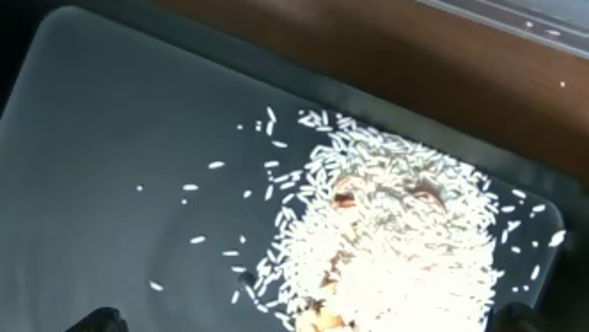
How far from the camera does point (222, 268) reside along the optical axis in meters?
0.253

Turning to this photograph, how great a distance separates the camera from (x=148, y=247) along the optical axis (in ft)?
0.825

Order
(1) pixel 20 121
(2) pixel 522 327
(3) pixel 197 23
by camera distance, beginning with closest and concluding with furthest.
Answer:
(2) pixel 522 327
(3) pixel 197 23
(1) pixel 20 121

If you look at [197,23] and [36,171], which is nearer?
[197,23]

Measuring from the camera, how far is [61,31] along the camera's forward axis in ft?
0.797

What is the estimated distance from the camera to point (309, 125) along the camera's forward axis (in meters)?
0.248

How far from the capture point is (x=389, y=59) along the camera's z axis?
0.250m

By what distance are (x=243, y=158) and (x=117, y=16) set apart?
0.080m

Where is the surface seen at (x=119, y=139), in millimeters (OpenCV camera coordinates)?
(-75, -12, 248)

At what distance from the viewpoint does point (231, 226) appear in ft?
0.824

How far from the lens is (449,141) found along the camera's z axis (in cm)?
23.9

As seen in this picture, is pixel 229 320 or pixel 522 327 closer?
pixel 522 327

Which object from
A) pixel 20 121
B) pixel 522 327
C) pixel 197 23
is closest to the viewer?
pixel 522 327

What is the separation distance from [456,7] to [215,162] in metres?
0.124

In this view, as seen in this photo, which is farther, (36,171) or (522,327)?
(36,171)

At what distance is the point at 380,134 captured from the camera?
24.9 centimetres

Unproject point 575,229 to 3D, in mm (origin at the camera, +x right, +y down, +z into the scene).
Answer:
(124, 28, 252)

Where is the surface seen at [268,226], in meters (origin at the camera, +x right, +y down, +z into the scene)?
(-0.011, 0.026, 0.251)

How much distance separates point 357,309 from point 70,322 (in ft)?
0.408

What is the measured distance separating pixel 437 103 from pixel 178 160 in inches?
4.55

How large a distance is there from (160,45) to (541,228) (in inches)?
7.28

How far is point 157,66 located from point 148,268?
87 millimetres

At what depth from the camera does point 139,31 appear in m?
0.243
